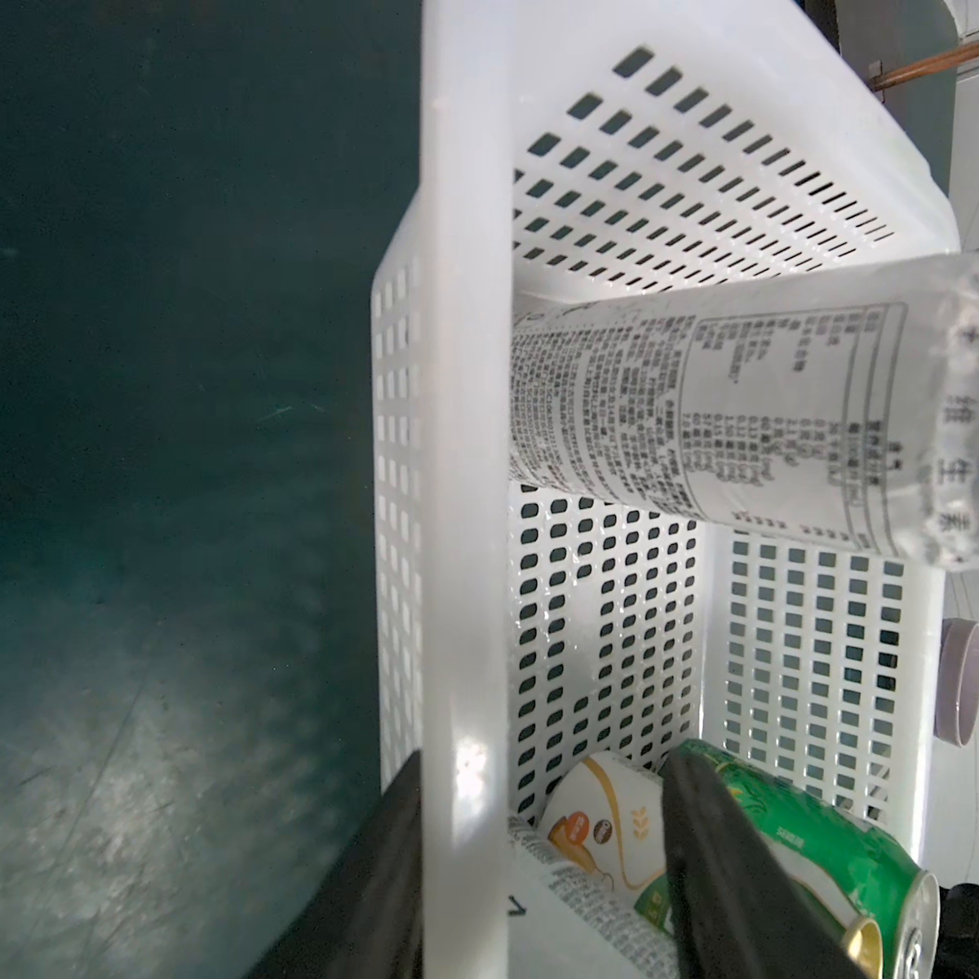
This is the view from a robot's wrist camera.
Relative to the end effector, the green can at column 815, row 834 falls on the right.
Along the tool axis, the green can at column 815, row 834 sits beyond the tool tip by 2.6in.
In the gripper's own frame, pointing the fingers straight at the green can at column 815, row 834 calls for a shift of 3.8in to the right and 4.7in down.
